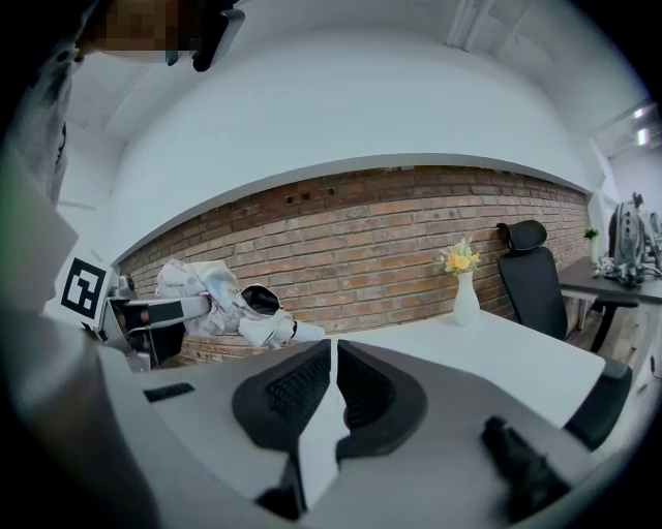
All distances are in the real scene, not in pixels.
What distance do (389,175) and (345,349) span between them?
75.3 centimetres

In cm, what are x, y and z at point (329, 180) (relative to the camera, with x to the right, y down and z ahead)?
(-1.6, -38.3, 65.9)

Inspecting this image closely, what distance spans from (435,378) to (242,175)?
78.4 cm

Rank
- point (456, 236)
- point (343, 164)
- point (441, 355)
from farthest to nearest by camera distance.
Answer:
point (456, 236) > point (343, 164) > point (441, 355)

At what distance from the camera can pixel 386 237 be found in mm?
640

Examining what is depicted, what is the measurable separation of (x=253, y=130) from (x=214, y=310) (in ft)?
2.645

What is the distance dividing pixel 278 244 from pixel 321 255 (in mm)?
204

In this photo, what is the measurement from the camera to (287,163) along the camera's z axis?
0.534 meters

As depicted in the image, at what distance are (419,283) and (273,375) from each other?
697 millimetres

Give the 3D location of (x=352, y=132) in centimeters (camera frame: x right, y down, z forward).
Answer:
(7.6, -52.4, 51.0)

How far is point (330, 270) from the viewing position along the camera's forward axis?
66.4 cm

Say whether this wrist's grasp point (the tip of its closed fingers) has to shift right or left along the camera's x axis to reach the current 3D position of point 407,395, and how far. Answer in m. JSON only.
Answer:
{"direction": "right", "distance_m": 0.035}

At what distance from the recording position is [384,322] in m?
0.644

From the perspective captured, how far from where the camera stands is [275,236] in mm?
688

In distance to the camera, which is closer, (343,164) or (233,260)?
(343,164)

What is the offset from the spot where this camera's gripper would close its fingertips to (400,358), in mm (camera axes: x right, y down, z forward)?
(46, 1, -29)

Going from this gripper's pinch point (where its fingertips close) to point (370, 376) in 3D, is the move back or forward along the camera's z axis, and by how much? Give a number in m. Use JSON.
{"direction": "back", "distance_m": 0.037}

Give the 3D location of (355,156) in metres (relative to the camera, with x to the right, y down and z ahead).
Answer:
(0.083, -0.402, 0.510)

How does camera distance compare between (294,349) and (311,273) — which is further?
(311,273)

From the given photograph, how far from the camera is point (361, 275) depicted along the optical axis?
0.652 meters

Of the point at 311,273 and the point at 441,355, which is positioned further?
the point at 311,273

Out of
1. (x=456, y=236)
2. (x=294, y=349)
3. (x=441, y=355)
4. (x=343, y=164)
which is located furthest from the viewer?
(x=456, y=236)

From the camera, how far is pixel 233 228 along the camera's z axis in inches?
28.01

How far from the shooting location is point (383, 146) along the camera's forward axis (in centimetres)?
49.9

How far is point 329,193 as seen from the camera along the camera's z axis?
0.661m

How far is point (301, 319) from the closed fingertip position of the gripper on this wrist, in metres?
0.621

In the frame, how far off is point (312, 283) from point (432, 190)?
2.297 ft
